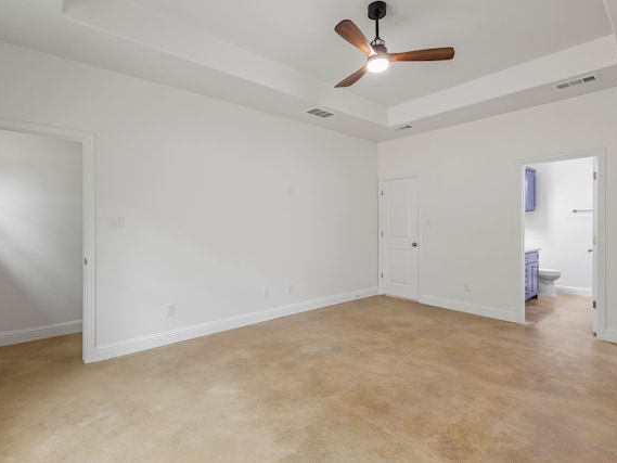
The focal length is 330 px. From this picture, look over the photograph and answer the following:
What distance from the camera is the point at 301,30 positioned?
3.05m

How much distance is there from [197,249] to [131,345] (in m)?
1.18

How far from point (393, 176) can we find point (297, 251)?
2.30 meters

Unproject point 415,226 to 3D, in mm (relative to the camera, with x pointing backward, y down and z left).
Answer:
(-5511, -91, -1810)

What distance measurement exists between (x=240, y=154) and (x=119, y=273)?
196cm

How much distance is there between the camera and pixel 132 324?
11.0 feet

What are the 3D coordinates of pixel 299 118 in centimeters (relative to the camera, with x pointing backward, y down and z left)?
(-468, -161, 12)

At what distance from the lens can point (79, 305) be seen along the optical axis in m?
4.05

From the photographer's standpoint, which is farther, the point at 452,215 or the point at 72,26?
the point at 452,215

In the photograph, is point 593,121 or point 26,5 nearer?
point 26,5

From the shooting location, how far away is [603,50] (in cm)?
314

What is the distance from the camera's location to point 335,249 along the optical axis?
5.35 m

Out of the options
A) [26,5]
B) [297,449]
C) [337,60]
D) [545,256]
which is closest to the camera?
[297,449]

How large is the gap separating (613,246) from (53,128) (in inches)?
229

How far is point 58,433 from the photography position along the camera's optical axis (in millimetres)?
2052

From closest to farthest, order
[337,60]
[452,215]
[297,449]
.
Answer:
[297,449], [337,60], [452,215]

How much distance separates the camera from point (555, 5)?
2.67 m

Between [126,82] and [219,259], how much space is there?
2.12 meters

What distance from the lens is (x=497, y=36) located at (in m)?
3.12

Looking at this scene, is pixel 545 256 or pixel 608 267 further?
pixel 545 256

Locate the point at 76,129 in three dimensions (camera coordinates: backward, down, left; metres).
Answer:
(-3.05, -0.95, 2.17)

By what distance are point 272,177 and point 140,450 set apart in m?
3.35

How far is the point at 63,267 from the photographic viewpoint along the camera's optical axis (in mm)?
3965
